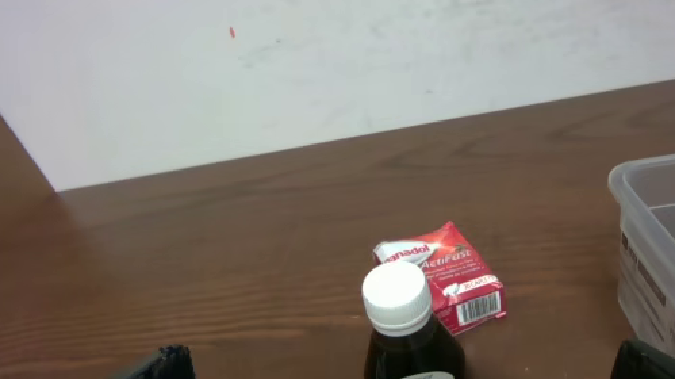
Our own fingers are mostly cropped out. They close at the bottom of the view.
> In this picture, the dark bottle is left of the gripper or right?
Right.
> What's the remaining forward stroke to the dark bottle (mm)? No need to be exact.
83mm.
> You're trying to reach the red packet. Move left or right?
Right.
> fingertips to the red packet, forward component along the gripper's pointing direction only (mm)? No need to be exact.
170mm.
